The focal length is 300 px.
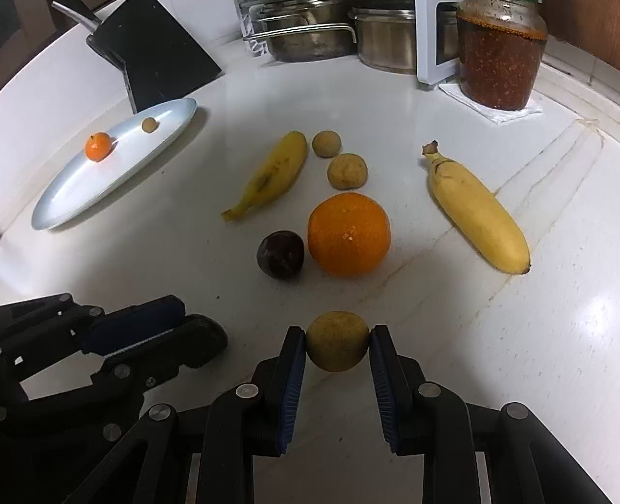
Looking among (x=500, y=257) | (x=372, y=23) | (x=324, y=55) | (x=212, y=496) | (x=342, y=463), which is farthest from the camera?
(x=324, y=55)

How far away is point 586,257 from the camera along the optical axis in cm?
13.6

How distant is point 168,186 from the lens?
267 millimetres

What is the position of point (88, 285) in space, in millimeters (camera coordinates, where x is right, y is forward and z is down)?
(-202, 212, 28)

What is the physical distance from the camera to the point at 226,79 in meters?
0.44

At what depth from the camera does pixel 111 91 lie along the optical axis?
0.42 metres

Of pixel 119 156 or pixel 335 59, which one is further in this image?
pixel 335 59

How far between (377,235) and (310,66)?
0.38 m

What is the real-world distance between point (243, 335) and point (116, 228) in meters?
0.19

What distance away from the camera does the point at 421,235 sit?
175 mm

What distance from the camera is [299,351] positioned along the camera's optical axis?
0.11m

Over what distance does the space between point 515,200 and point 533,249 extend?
0.04 metres

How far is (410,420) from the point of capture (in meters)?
0.07

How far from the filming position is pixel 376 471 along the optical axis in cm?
10.4

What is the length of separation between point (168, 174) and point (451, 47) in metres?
0.35

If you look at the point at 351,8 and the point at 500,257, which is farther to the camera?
the point at 351,8

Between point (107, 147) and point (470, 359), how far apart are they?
501 mm

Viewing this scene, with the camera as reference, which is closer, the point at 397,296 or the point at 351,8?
the point at 397,296

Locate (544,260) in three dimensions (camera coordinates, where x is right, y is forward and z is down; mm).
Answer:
(148, 145, 5)

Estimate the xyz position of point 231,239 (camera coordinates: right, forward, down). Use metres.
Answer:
(-0.056, 0.204, -0.008)

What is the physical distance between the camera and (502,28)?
172 millimetres

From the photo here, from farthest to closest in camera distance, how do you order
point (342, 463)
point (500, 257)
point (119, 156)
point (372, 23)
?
point (119, 156)
point (372, 23)
point (500, 257)
point (342, 463)
